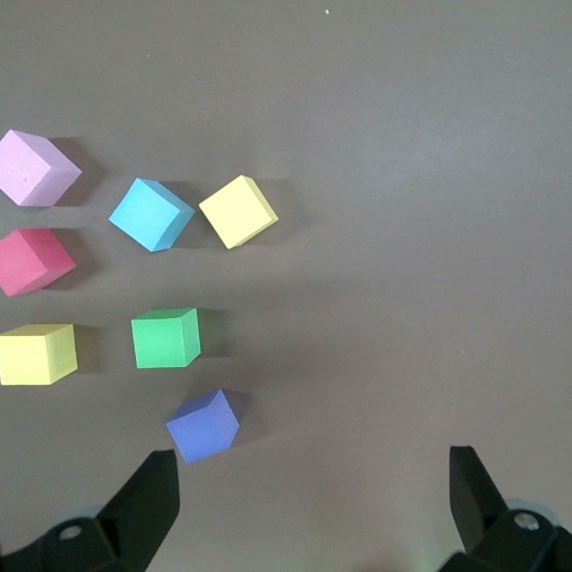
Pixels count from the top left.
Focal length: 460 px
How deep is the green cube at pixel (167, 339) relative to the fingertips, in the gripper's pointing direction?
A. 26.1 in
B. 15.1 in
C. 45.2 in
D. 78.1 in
B
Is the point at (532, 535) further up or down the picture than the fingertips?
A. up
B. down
B
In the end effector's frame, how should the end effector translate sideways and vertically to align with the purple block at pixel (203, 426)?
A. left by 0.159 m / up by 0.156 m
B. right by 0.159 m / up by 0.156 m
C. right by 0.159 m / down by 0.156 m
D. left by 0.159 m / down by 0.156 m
D
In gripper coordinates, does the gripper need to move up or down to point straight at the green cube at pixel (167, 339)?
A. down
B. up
A
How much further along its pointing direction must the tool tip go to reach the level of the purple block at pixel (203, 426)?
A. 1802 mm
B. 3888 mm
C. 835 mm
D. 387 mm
D
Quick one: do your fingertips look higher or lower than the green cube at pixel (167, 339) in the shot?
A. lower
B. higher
A
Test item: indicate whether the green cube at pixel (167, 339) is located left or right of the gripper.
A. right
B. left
B
